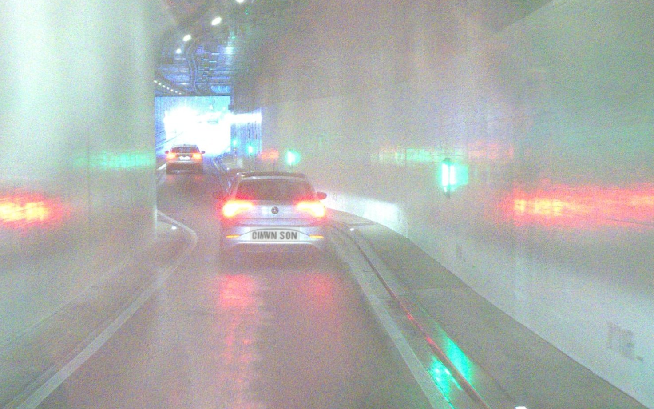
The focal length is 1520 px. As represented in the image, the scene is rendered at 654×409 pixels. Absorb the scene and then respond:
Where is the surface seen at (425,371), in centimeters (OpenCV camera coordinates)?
(80, 135, 1239)

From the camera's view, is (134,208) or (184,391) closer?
(184,391)

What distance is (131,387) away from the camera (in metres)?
11.6

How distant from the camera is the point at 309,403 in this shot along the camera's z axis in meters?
10.8

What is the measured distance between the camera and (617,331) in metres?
11.2

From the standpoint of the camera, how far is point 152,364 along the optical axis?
1261 cm

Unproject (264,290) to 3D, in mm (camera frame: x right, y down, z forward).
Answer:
(-946, 1294, 23118)

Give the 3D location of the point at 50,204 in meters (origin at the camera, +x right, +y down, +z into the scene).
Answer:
(-2.79, 0.00, 15.27)

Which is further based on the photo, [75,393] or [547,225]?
[547,225]

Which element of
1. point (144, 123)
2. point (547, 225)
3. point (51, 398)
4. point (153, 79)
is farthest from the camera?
point (153, 79)

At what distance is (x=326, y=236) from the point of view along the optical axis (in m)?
23.1

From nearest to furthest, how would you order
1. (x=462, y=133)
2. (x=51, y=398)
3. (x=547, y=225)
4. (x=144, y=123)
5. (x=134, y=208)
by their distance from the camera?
(x=51, y=398), (x=547, y=225), (x=462, y=133), (x=134, y=208), (x=144, y=123)

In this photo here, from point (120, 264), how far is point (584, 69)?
33.6 feet

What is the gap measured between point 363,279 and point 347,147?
18247 millimetres

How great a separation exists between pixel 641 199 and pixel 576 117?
228 centimetres

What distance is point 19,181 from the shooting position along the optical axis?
1362cm

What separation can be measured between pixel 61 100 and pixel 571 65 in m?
5.81

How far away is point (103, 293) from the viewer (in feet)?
61.9

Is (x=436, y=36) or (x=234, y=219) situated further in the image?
(x=436, y=36)

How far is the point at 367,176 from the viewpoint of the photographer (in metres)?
37.9

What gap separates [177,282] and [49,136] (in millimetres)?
6079

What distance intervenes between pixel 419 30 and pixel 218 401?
19.3 m

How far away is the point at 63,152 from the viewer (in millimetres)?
16158
